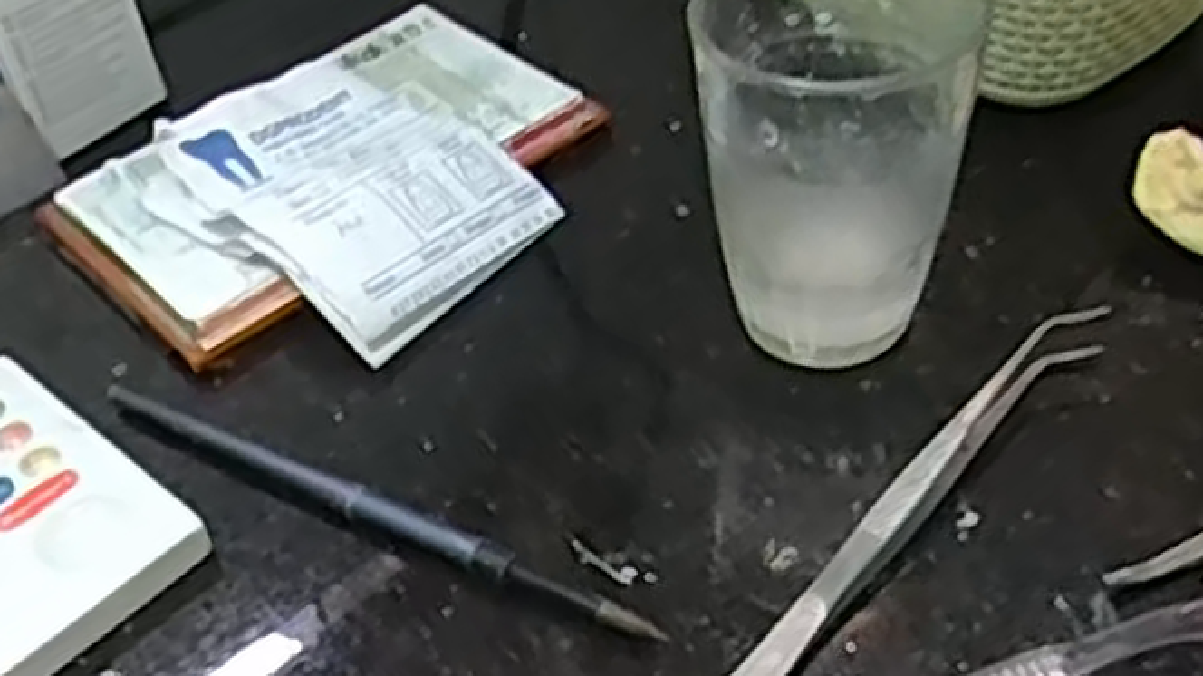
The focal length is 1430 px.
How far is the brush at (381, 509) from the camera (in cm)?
35.2
